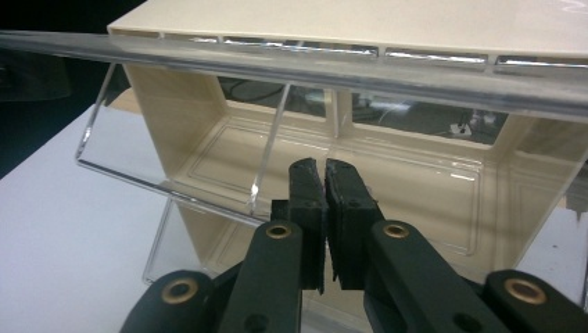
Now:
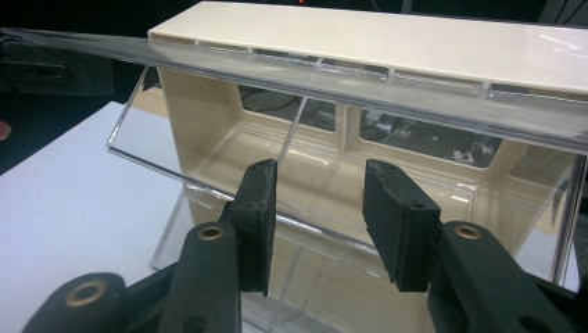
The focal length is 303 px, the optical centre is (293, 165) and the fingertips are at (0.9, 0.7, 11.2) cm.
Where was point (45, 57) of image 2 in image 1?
out of view
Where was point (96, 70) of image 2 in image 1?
[45, 70]
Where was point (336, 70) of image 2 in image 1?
[319, 52]
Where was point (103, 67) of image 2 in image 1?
[54, 67]
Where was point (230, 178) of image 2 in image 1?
[220, 179]
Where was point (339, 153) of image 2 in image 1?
[332, 142]
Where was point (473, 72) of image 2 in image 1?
[476, 45]
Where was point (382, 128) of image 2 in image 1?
[376, 107]
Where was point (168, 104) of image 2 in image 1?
[141, 104]
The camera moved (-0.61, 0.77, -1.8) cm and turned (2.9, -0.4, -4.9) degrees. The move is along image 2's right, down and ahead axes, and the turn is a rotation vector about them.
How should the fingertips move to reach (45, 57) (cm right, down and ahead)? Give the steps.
In image 1: out of view, so can't triangulate
Estimated depth ≈ 14.2 cm
Right of the camera ≈ -11.8 cm
Down from the camera ≈ -5.1 cm
Offset = (right, down, depth) - fingertips = (-11.8, -5.1, 14.2) - (0.9, 0.7, 11.2) = (-12.7, -5.8, 3.0) cm
Is that point where the fingertips would close? no
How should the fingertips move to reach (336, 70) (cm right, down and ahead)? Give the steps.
In image 1: (319, 52)
Lens distortion: small
Without the rotation = (319, 52) rotated by (-2.9, 0.4, 4.9) degrees = (329, 72)
Parallax in x = 329 - 336 = -7 px, too small to triangulate
Estimated depth ≈ 16.5 cm
Right of the camera = (x - centre x) × depth / focal length = (336 - 293) × 16.5 / 303 = 2.3 cm
Down from the camera = (y - centre y) × depth / focal length = (70 - 165) × 16.5 / 303 = -5.2 cm
Offset = (right, down, depth) - fingertips = (2.3, -5.2, 16.5) - (0.9, 0.7, 11.2) = (1.4, -5.9, 5.3) cm
Is that point where the fingertips would close? no
